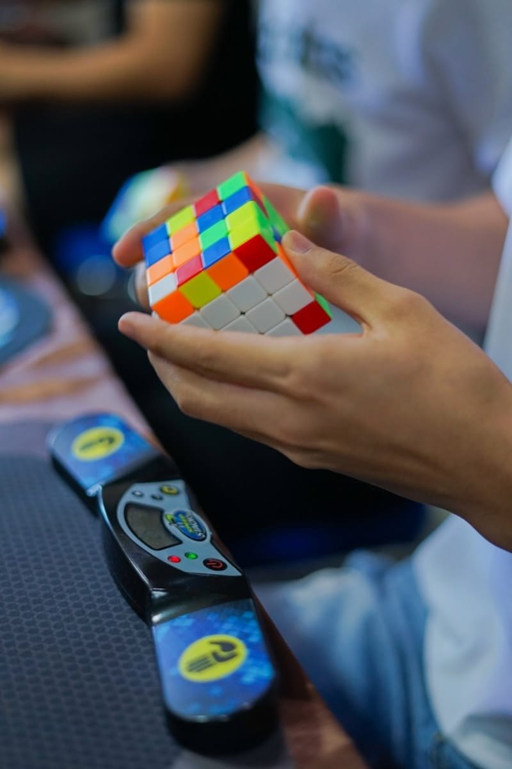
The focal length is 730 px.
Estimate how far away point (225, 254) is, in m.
0.395
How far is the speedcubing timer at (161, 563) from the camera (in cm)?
37.0
